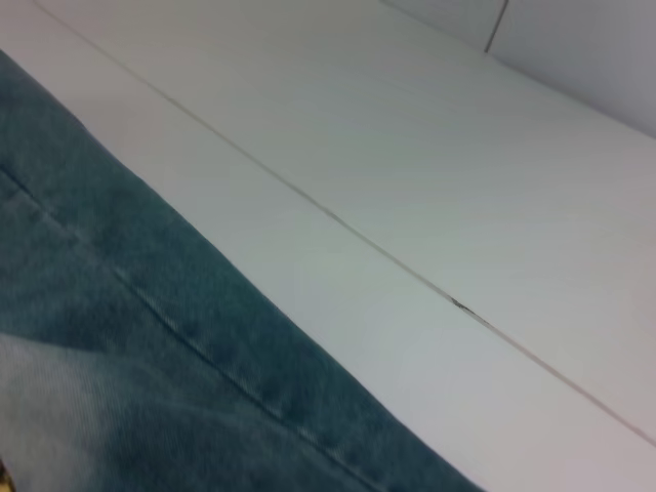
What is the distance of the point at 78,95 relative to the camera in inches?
18.86

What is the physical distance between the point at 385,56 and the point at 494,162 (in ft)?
0.879

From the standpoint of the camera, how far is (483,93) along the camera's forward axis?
2.518 ft

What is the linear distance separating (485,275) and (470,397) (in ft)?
0.404

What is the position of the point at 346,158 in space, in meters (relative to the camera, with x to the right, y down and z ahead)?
(0.010, -0.074, 0.514)

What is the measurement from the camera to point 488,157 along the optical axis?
601mm

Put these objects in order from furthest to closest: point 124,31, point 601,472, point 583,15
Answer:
point 583,15 > point 124,31 > point 601,472

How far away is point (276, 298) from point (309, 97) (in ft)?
1.046

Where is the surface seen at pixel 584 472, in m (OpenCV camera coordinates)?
(0.116, 0.105, 0.292)

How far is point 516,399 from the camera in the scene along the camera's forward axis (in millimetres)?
322

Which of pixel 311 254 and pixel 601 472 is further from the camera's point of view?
pixel 311 254

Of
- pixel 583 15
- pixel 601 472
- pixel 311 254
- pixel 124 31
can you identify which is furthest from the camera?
pixel 583 15

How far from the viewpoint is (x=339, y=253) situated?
1.287 feet

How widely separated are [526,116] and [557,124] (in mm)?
38

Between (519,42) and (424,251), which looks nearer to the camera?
(424,251)

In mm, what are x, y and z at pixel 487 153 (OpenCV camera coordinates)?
(149, -92, 608)

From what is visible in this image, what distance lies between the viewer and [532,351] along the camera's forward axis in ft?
1.185

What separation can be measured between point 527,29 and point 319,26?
283 mm

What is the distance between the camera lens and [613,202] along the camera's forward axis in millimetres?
587

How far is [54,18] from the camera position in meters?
0.596

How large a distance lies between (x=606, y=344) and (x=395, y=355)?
0.150m

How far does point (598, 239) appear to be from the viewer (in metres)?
0.511
